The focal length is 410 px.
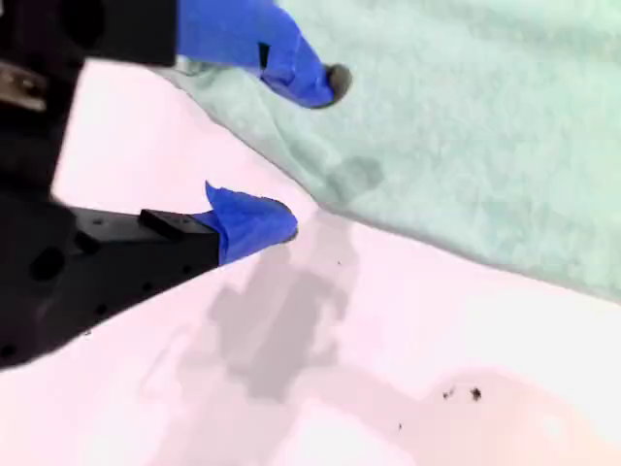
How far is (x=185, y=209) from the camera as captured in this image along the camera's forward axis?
8.06 inches
